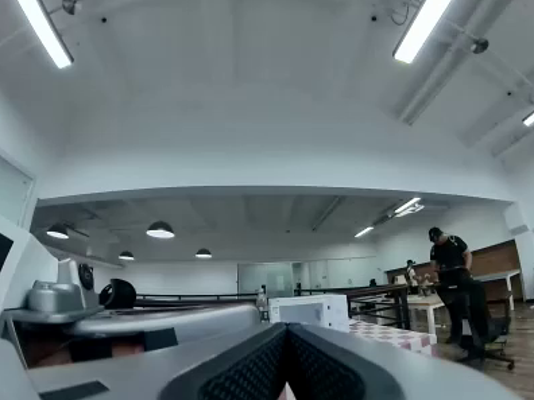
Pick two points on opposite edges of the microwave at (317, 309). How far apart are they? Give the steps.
Real size ≈ 47.4 cm
Opposite edges: (269, 302), (347, 314)
Size in the image = √((347 - 269)² + (314 - 302)²) = 79 px
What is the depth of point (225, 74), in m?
2.243
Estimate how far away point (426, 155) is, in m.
2.730
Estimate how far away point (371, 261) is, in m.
6.030
